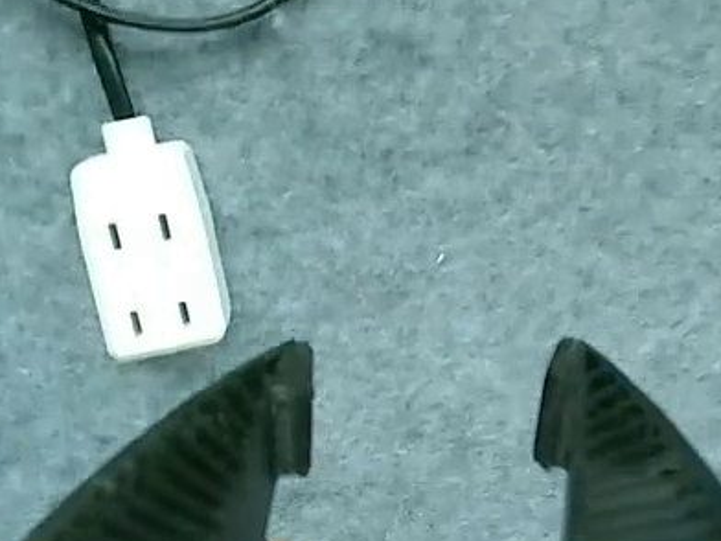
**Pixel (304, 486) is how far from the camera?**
25 centimetres.

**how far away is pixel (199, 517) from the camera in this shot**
9 centimetres.

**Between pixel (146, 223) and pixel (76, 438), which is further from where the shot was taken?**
Pixel (76, 438).

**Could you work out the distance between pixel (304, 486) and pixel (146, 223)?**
9 centimetres.

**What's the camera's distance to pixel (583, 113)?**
21 centimetres.

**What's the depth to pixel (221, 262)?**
22 centimetres.

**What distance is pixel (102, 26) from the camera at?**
20 centimetres.

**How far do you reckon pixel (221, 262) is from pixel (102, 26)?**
7 centimetres.

